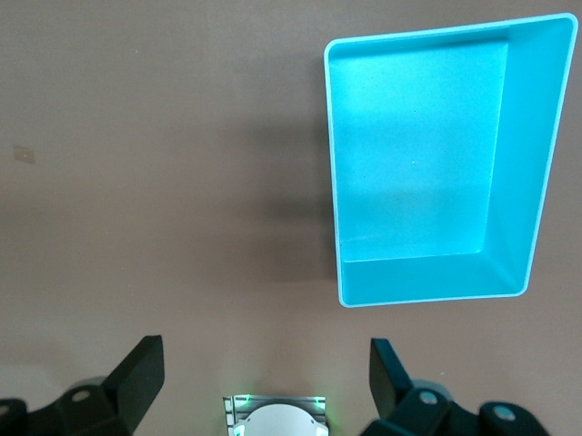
Input: The point at <172, 234> — depth? Reply in plain English.
Output: The camera sees the point at <172, 234> at a depth of 53.9 cm.
Input: What's the camera's distance to the point at <198, 15>? Reply in plain English.
Output: The image puts the point at <198, 15> at a depth of 42.8 cm.
Input: How far is it from the point at <288, 131> over to the point at <439, 98>? Reply in plain English.
Output: A straight line from the point at <288, 131> to the point at <439, 98> would be 20.2 cm long.
Input: how about the point at <106, 67>, is it farther than 20 cm from the camera
Output: Yes.
Input: Measure the straight-line distance from the point at <172, 234> to the point at <135, 387>. Reply in plain English.
Output: The point at <135, 387> lies at a distance from the point at <172, 234> of about 43.8 cm.
Input: camera to the point at <439, 98> distance pls
Reply in plain English.
Output: In this image, the depth of the point at <439, 98> is roughly 45.6 cm.
Input: Distance from camera: which is greater, the point at <135, 387> or the point at <288, 131>? Reply in plain English.
Output: When the point at <135, 387> and the point at <288, 131> are compared by camera distance, the farther is the point at <288, 131>.
